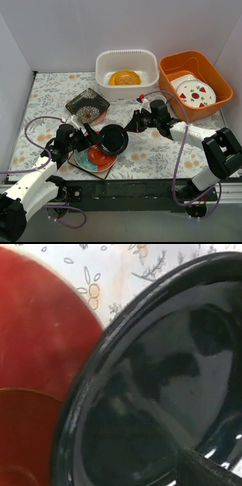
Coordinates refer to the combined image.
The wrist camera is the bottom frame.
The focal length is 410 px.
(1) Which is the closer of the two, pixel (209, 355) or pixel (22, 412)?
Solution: pixel (22, 412)
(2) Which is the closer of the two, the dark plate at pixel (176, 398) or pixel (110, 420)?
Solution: pixel (110, 420)
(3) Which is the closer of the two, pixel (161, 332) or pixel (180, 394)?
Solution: pixel (161, 332)
